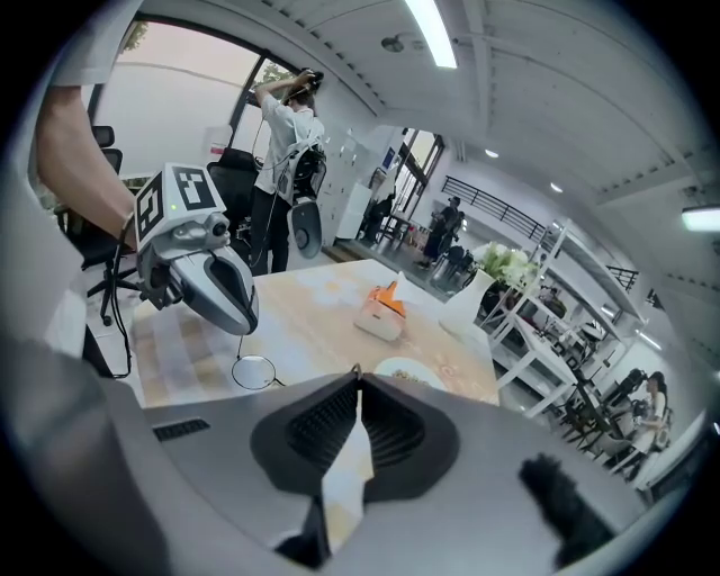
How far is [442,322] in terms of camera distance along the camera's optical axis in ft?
1.59

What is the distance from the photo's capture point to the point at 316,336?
278mm

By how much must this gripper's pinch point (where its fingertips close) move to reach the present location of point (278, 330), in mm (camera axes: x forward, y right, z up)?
(149, -132, -14)

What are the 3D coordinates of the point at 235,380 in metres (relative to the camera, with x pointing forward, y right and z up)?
(0.160, -0.154, -0.110)

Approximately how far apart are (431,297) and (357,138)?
2.65 meters

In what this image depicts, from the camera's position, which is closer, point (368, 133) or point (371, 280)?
point (371, 280)

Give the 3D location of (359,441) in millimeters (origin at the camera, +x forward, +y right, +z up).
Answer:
(160, -5, -180)

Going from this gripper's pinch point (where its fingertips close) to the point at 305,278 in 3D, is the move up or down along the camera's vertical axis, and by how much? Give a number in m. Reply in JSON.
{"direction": "up", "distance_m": 0.081}

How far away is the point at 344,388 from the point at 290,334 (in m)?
0.20

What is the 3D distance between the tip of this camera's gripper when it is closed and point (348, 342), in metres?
0.20

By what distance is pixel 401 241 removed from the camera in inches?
159.56

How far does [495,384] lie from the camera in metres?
0.33

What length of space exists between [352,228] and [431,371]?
3.12 meters

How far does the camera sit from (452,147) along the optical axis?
3960 mm

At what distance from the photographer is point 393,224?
3.90 m

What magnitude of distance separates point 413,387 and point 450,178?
20.003ft

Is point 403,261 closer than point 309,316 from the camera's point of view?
No

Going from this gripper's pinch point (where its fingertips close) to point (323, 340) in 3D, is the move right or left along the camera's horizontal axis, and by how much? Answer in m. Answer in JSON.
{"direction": "left", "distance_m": 0.061}

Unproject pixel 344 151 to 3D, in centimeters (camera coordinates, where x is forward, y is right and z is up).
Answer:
(200.3, -26.6, 196.6)

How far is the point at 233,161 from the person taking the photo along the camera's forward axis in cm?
100.2

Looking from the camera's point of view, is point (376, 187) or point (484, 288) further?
point (376, 187)

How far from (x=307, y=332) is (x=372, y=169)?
3479 mm

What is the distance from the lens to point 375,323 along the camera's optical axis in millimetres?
325

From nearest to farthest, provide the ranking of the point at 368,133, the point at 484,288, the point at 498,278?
the point at 498,278 → the point at 484,288 → the point at 368,133

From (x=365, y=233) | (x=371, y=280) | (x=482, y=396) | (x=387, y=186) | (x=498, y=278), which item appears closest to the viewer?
(x=482, y=396)

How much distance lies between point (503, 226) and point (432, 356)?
5.29m

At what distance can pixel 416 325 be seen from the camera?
1.421ft
